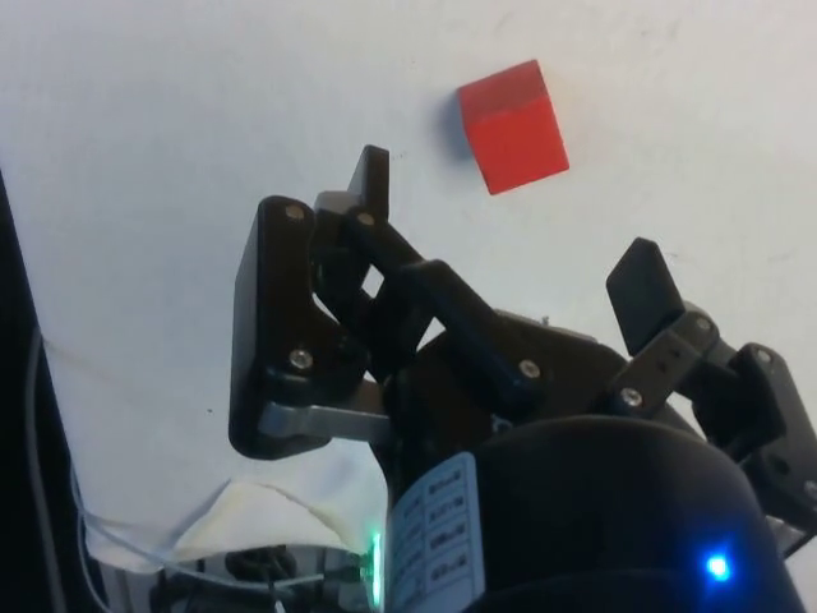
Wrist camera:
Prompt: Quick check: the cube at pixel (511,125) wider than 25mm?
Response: Yes.

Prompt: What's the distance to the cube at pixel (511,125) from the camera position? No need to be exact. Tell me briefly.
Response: In this image, the depth of the cube at pixel (511,125) is roughly 432mm.

